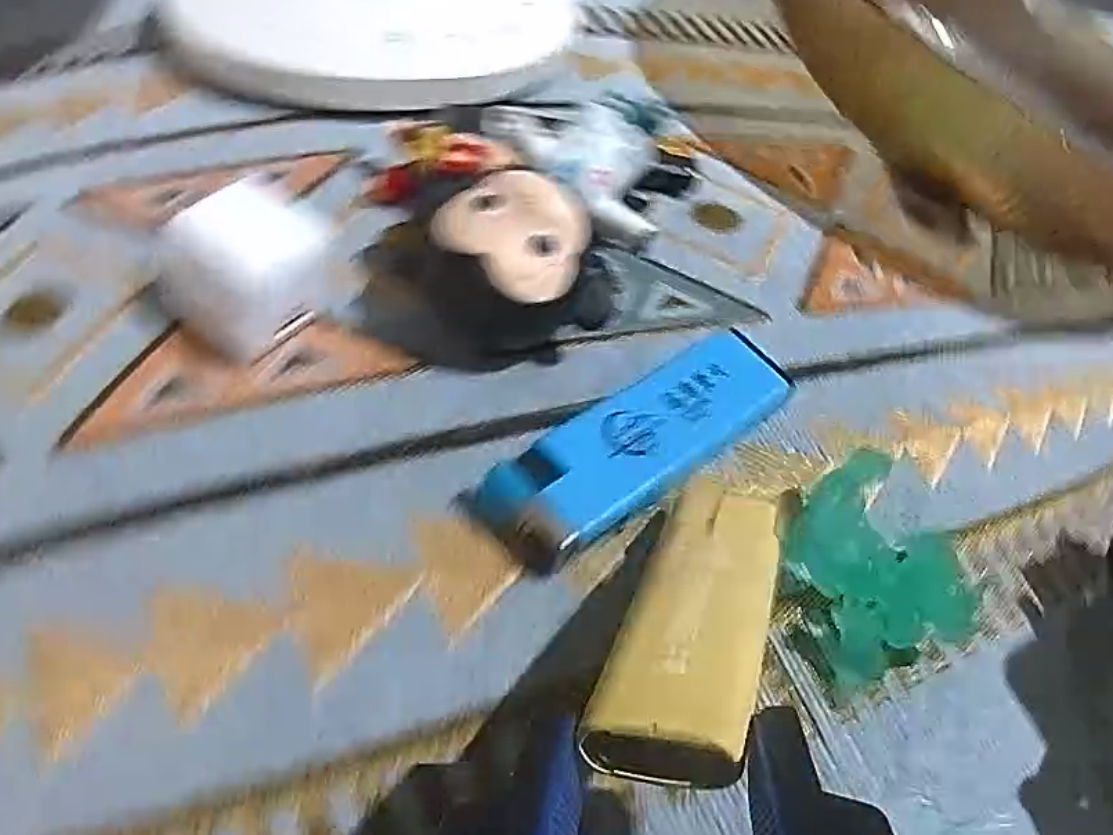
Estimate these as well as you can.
Query: Seen from the camera, which is farther off, the blue lighter at [602, 466] or the yellow lighter at [671, 702]?
Result: The blue lighter
Query: Planning a pinch grasp on the yellow lighter at [671, 702]: how wide is it (cm)?
Result: About 2.2cm
Query: Estimate how far from the lens the white charger cube is. (in cm)
Result: About 15.1cm
